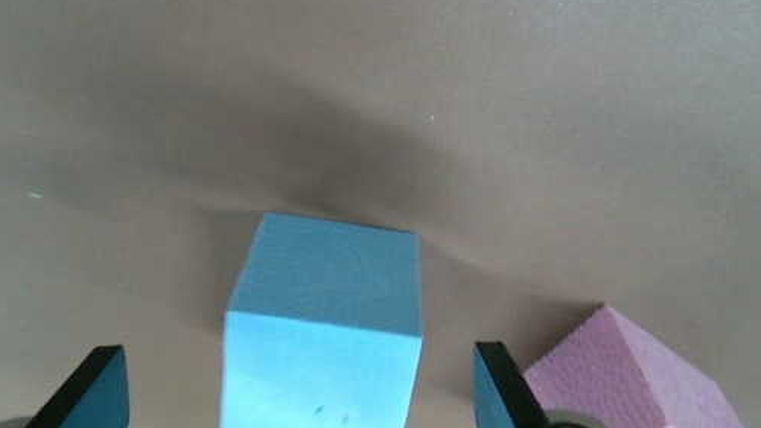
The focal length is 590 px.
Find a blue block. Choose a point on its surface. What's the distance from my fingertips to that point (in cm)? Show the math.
Where the fingertips would meet: at (301, 354), depth ≈ 16.4 cm
Blue block: at (324, 311), depth ≈ 17.7 cm
Forward = object depth - fingertip depth = 17.7 - 16.4 = 1.3 cm
Right of the fingertips ≈ 0.6 cm
Down from the fingertips ≈ -0.8 cm
Straight-line distance = √(forward² + right² + down²) = √(1.3² + 0.6² + (-0.8)²) = 1.6 cm
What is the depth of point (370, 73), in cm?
20.2
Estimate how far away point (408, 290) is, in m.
0.19
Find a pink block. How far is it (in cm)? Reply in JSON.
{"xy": [615, 373], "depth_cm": 20.4}
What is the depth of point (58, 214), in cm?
23.4
